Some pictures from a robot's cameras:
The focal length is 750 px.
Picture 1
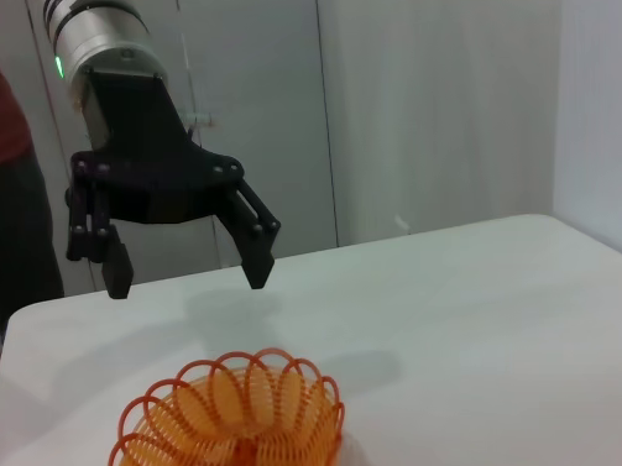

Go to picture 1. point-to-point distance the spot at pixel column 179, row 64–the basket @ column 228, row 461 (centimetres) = 161
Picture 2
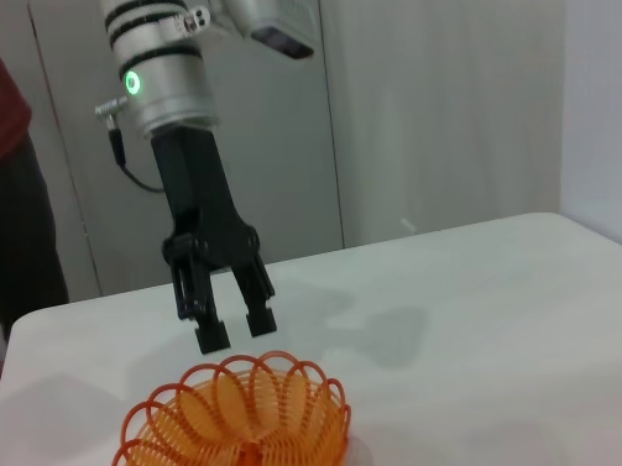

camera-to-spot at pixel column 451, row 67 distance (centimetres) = 123
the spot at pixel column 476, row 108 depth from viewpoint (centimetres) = 116
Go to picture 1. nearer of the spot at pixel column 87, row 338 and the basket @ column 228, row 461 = basket @ column 228, row 461
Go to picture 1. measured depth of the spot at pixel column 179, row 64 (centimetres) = 194
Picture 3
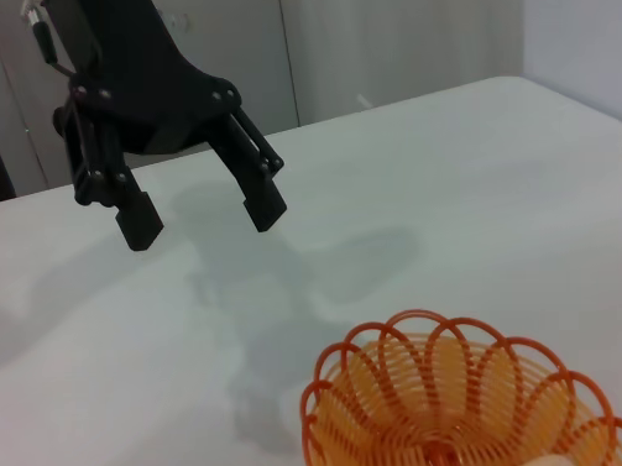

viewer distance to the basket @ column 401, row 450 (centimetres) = 35
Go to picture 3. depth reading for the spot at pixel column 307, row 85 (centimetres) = 197
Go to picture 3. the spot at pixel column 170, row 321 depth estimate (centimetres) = 51
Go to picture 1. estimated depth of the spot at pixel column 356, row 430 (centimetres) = 52
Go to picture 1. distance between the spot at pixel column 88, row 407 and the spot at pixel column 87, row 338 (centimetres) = 11
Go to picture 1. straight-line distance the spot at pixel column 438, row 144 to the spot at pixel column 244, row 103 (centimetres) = 83
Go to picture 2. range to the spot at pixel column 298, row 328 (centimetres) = 67
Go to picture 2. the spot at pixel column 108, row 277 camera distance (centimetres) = 212
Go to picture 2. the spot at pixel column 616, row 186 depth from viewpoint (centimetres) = 78
